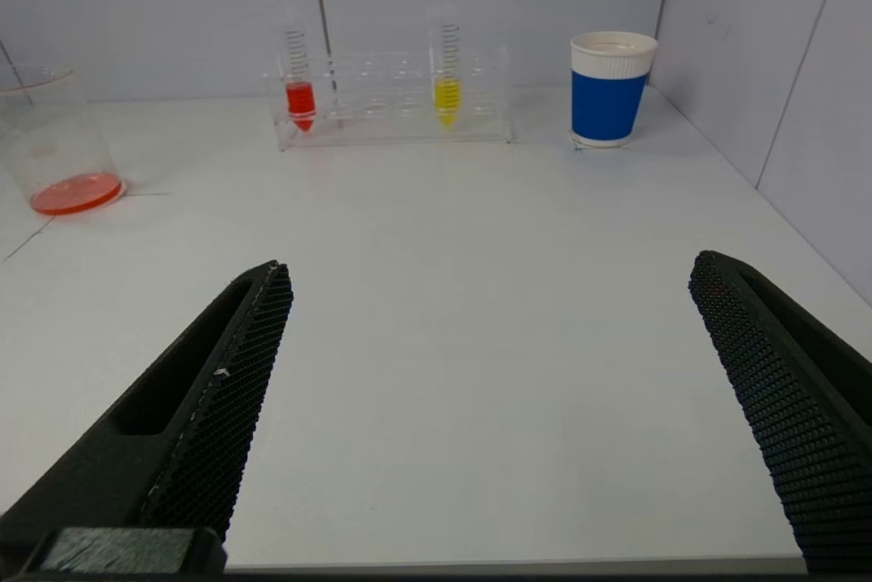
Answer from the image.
Which way would a fan aimed from the blue paper cup at the test tube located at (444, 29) push the air, right or left as seen by the camera? -> left
To decrease the gap between the blue paper cup and the test tube by moving only the blue paper cup, do I sweep it right or left in the image? -> left
